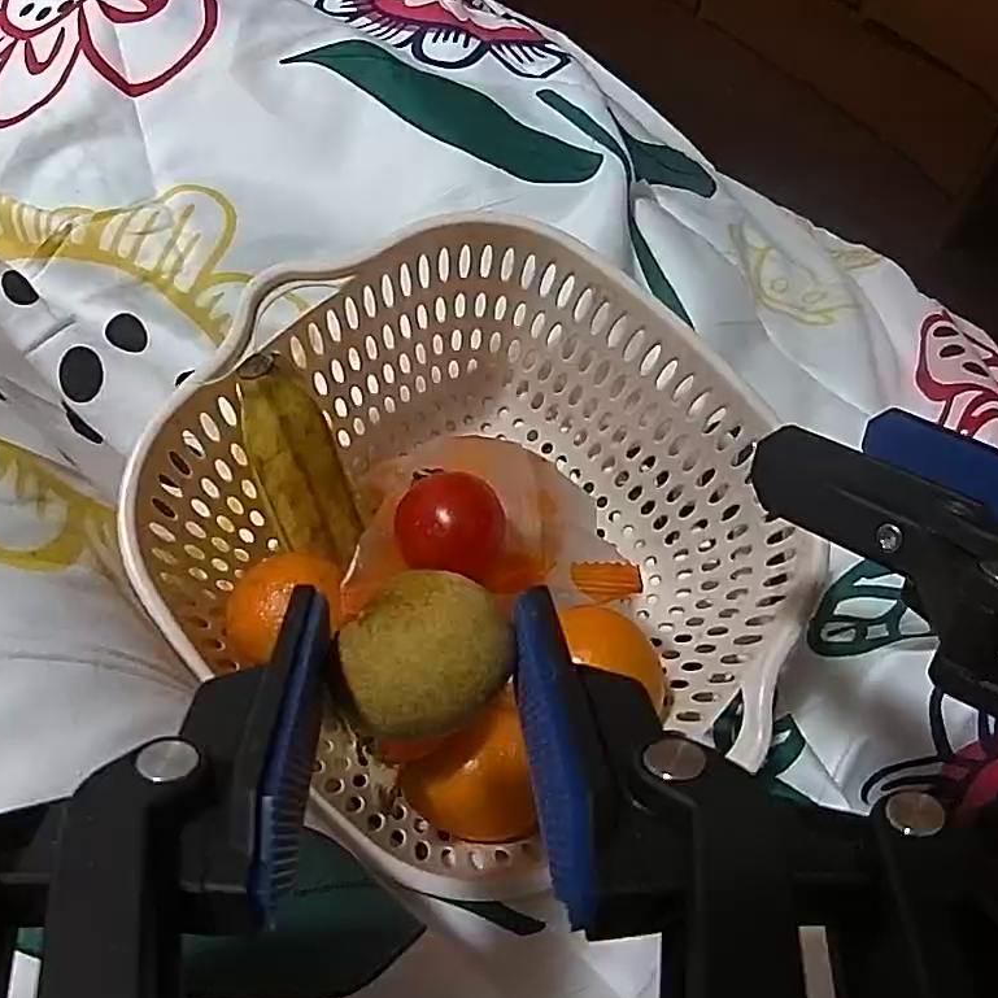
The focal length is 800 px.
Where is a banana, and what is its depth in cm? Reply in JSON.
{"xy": [290, 443], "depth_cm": 21.7}
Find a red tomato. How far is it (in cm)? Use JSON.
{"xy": [448, 519], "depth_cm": 18.9}
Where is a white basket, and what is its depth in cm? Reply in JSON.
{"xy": [491, 326], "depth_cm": 27.4}
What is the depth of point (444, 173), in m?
0.326
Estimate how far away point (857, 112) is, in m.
1.443
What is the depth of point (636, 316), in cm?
23.6
